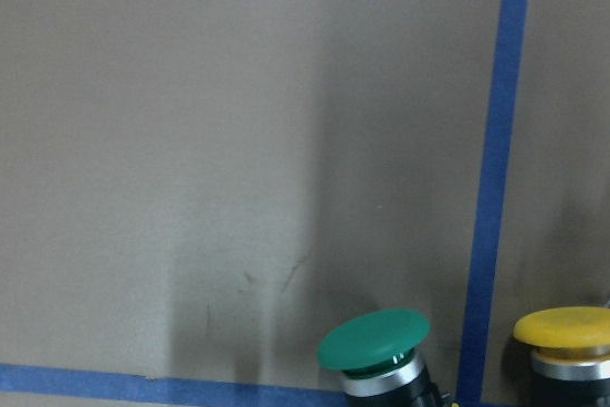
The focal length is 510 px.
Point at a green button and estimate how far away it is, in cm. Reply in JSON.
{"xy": [367, 342], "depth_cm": 16.1}
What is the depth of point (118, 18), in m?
0.178
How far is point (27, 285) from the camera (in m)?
0.182
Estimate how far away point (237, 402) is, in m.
0.190
